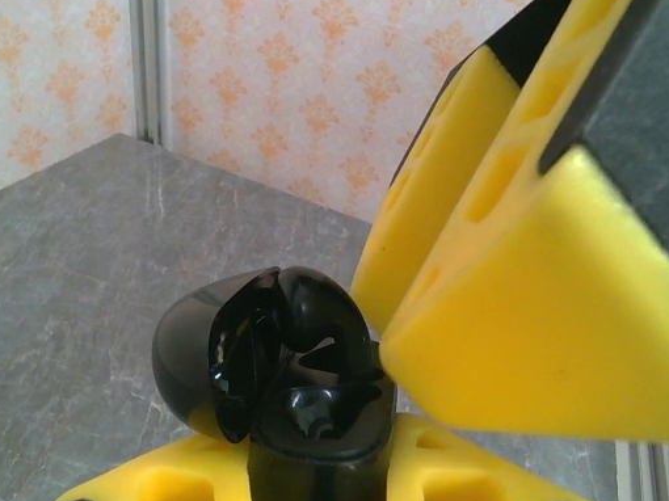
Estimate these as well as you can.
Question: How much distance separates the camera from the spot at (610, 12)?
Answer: 5.5 cm

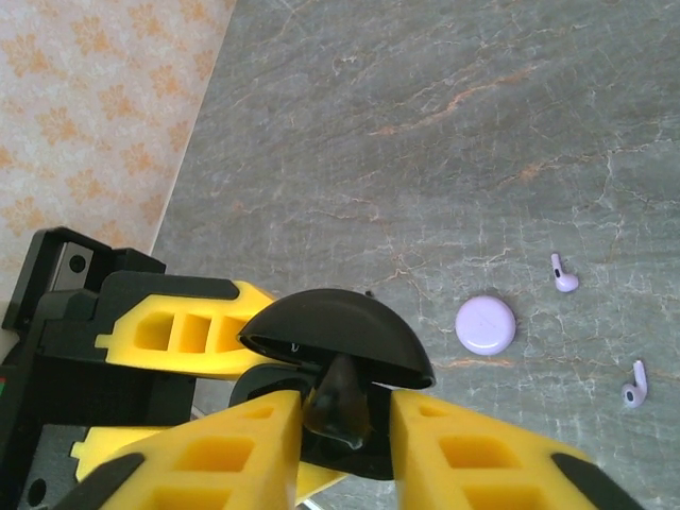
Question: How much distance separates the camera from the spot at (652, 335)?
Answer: 29.6 cm

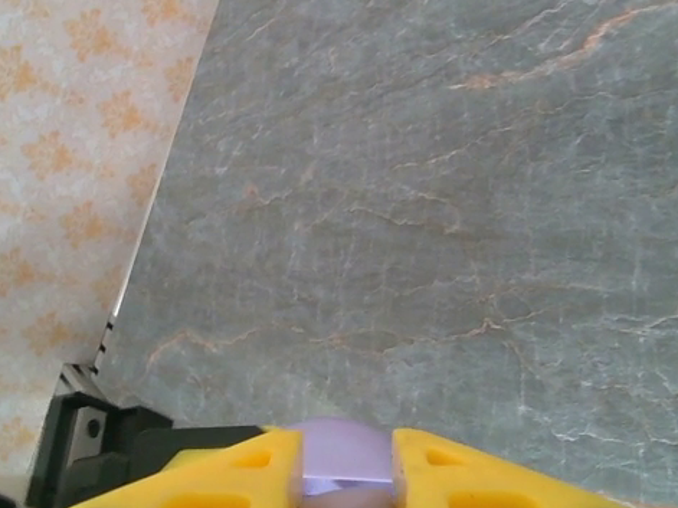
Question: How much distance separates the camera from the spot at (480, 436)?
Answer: 33.3 cm

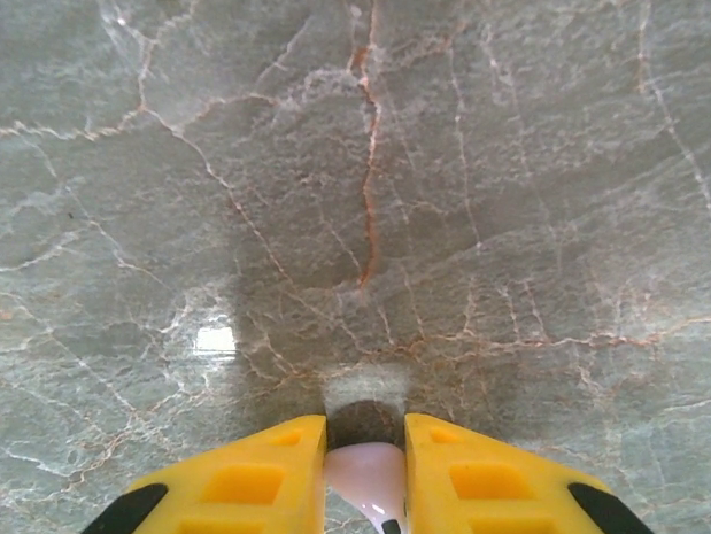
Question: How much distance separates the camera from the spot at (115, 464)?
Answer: 9.8 cm

